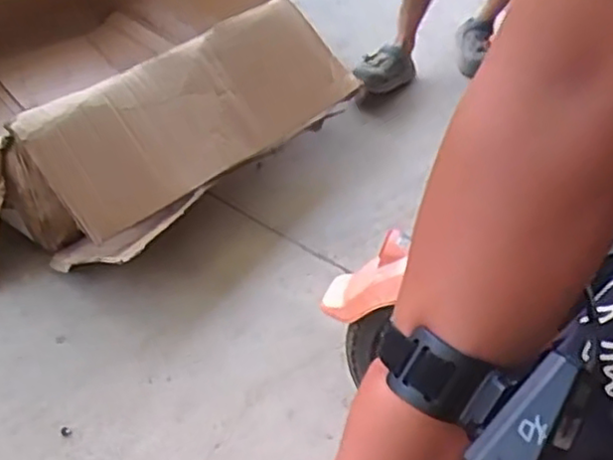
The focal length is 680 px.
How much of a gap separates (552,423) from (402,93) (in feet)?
5.096

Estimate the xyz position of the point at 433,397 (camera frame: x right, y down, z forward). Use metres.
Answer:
(0.063, 0.084, 0.347)

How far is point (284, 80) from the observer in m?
1.482

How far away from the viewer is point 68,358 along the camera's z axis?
1160 mm

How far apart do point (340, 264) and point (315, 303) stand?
0.130m

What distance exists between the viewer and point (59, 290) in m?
1.214

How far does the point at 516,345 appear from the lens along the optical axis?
34.8 centimetres

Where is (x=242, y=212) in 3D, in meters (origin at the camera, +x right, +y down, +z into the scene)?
(-0.132, -0.037, 1.416)

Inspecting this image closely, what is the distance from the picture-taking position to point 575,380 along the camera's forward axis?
33.0cm

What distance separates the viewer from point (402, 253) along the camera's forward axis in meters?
1.019

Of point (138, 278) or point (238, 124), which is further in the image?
point (238, 124)

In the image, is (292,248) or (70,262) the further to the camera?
(292,248)

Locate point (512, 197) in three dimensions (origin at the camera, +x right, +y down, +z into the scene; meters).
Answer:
(0.093, -0.014, 0.328)

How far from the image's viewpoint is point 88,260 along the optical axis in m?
1.209

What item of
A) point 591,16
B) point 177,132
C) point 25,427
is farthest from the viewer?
point 177,132

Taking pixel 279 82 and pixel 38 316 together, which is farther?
pixel 279 82

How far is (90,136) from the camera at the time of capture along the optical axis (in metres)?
1.188

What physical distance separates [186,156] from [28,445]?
0.602 m

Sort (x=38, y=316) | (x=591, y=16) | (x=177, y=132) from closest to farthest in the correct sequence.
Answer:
1. (x=591, y=16)
2. (x=38, y=316)
3. (x=177, y=132)

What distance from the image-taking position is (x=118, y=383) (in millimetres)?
1155

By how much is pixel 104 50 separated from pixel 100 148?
0.475 metres

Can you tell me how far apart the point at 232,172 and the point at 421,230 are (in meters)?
1.042

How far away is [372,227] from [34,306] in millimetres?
732
